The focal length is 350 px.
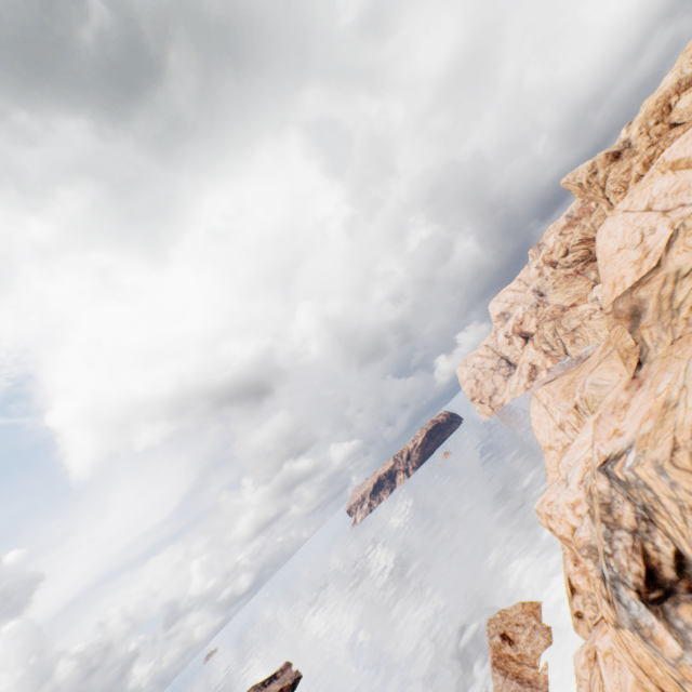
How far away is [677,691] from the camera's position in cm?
1145

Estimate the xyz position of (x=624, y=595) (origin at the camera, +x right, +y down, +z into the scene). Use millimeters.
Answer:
(8902, 7968, 11062)

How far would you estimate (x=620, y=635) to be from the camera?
1398cm

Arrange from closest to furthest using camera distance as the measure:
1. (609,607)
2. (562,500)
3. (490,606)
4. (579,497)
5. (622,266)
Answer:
(609,607)
(579,497)
(562,500)
(622,266)
(490,606)

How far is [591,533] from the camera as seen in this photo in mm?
14227

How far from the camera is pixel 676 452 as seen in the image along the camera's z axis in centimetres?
843

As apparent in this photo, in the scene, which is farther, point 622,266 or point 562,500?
point 622,266

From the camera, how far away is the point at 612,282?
29797mm

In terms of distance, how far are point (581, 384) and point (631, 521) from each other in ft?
75.8

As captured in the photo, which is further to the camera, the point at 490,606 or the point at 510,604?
the point at 490,606

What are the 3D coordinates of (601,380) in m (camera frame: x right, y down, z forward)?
(19.47, 2.59, 26.34)

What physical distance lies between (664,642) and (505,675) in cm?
3922

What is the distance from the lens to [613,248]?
31141 mm

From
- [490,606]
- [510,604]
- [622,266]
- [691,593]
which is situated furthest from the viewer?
[490,606]

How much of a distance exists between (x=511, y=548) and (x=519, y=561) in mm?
4856

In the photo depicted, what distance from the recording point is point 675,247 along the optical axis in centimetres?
1958

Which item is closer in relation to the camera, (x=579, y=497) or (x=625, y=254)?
(x=579, y=497)

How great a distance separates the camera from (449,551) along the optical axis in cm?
7812

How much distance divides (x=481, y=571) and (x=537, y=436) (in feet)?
110

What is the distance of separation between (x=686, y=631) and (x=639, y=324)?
1594 cm

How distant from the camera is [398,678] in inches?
2153

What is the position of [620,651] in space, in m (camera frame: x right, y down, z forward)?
(12.56, 14.00, 15.86)

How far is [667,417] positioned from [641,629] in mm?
6674
